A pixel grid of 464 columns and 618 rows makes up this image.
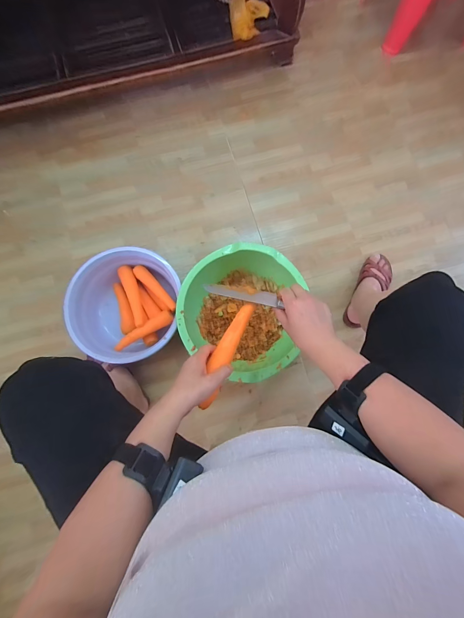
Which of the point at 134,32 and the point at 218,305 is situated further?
the point at 134,32

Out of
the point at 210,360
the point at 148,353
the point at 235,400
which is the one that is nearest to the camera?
the point at 210,360

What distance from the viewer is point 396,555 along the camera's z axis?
161 mm

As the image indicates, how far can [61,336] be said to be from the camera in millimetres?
808

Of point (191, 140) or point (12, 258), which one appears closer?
point (12, 258)

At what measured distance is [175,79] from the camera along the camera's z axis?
0.91 m

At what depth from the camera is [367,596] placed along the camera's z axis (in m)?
0.15

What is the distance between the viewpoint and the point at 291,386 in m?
0.74

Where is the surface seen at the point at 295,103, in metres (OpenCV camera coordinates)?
(0.225, -0.734, 0.956)

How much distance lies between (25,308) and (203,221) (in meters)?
0.56

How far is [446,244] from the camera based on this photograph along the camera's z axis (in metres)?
0.85

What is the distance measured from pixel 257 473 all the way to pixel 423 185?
41.17 inches

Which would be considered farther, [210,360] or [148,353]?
[148,353]

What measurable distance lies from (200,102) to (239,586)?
1188 millimetres

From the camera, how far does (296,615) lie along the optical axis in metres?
0.14

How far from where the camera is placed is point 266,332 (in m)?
0.76

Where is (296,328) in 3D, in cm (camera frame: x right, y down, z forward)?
(10.0, 3.0, 41.5)

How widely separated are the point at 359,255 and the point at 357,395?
2.020 feet

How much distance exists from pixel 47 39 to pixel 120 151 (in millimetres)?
500

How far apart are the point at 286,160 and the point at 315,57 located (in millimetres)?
442

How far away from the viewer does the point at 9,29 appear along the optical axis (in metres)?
0.94

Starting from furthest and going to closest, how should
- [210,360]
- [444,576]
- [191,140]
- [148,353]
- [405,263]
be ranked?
[191,140], [405,263], [148,353], [210,360], [444,576]

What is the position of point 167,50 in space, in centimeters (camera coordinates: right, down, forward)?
(-21.6, -86.6, 89.7)
